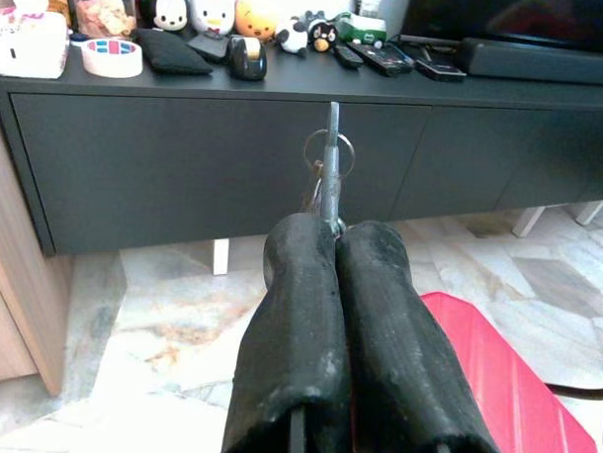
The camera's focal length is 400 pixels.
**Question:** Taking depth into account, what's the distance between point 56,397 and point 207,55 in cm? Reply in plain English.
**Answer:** Straight-line distance, point 56,397 to point 207,55: 71.1 cm.

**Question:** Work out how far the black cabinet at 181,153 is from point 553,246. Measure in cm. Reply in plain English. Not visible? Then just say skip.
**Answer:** A string stretched from the black cabinet at 181,153 to point 553,246 would measure 133.6 cm.

